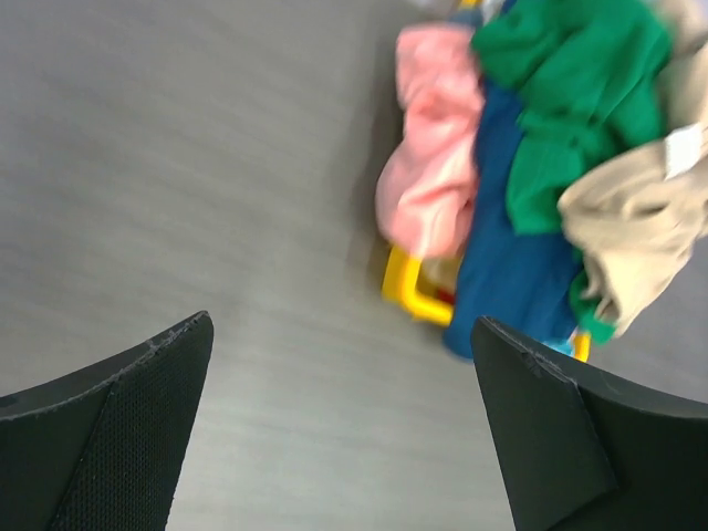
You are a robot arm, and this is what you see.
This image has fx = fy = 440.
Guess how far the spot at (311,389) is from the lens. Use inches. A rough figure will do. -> Its depth is about 15in.
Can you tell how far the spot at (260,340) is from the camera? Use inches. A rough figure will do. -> I'd say 14in.
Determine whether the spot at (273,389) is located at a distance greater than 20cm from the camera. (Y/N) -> Y
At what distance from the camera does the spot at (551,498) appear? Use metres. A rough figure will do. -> Its depth is about 0.09m.
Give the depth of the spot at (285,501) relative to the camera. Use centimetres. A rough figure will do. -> Roughly 35cm from the viewpoint.
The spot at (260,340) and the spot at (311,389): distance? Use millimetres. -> Approximately 62mm.
